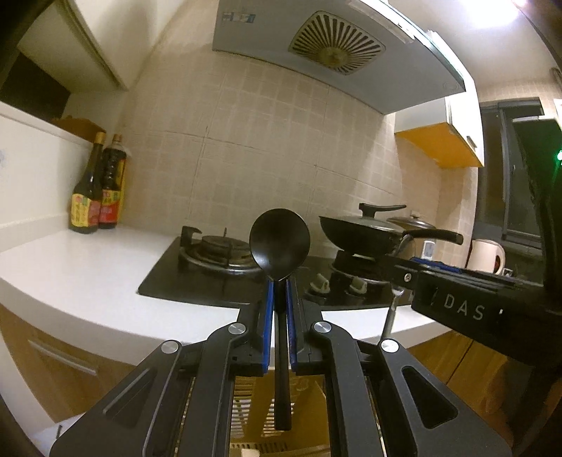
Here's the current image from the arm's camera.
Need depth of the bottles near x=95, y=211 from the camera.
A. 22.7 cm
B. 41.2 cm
B

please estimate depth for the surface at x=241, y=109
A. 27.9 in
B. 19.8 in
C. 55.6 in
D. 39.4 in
A

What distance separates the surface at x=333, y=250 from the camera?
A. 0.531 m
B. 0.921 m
B

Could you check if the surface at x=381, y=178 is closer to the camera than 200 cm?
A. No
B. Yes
B

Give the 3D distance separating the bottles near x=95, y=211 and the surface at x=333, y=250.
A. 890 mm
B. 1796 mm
A

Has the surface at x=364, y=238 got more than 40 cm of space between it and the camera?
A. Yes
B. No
A

